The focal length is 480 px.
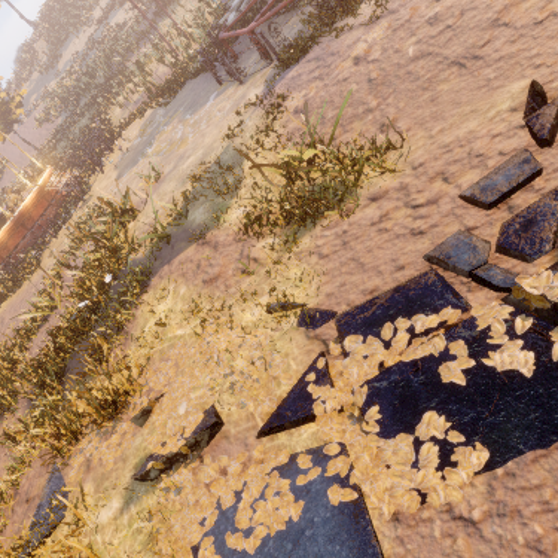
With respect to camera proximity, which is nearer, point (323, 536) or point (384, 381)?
point (323, 536)

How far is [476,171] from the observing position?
204 inches

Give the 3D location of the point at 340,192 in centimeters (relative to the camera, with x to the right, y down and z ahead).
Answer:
(78, -110, 658)

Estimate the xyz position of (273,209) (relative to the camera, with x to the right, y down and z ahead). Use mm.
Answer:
(-123, -1061, 7751)

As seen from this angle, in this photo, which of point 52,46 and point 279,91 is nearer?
point 279,91

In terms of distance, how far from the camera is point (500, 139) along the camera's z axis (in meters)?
5.30

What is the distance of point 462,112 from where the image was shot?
6.08m

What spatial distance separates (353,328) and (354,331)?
0.13 feet

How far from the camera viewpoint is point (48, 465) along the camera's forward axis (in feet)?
22.0

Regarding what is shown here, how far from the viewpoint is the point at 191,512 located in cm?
448

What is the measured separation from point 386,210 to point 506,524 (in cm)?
371

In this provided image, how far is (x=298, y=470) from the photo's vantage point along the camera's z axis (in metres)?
4.05

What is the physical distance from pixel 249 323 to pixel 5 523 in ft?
15.1

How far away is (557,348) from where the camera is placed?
10.8ft

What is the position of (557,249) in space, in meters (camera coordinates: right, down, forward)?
(2.17, -0.20, 3.96)

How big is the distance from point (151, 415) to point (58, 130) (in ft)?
123

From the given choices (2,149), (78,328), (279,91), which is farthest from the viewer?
(2,149)

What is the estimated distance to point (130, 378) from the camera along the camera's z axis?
6752 millimetres

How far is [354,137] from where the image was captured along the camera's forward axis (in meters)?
7.47

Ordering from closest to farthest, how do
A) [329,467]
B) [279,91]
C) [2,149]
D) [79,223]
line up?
[329,467] < [279,91] < [79,223] < [2,149]

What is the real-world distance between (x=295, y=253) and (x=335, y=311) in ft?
5.07

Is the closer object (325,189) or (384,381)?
(384,381)

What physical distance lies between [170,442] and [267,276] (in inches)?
97.0
